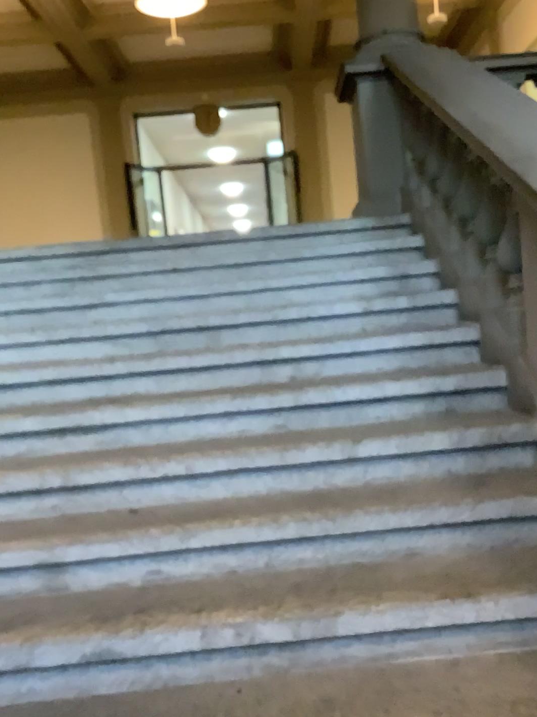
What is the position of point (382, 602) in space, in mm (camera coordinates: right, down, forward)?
(275, 587, 1943)

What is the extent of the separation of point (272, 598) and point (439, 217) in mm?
2551

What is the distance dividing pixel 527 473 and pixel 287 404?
2.92ft

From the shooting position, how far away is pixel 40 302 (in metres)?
3.91

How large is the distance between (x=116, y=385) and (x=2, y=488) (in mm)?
661

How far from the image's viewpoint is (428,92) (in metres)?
3.68

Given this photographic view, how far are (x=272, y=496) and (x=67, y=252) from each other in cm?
251

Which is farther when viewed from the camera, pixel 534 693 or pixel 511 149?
pixel 511 149

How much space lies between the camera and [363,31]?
474 centimetres

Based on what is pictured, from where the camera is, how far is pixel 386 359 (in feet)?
10.5

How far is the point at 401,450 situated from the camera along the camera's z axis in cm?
261

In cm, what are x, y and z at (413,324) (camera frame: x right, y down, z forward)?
(61, -14, 344)

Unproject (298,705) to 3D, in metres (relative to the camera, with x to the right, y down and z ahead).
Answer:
(0.07, 0.75, 1.74)

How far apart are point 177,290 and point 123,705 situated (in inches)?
92.3

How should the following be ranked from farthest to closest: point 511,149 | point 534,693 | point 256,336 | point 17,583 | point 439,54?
point 439,54
point 256,336
point 511,149
point 17,583
point 534,693

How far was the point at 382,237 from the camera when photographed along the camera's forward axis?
170 inches

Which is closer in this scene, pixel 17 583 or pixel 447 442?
pixel 17 583

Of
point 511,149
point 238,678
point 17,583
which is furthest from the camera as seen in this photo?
point 511,149

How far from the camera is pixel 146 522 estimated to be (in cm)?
238

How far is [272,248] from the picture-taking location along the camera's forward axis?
166 inches

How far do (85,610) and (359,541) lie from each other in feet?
2.43

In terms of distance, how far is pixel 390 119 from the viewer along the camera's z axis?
484 cm
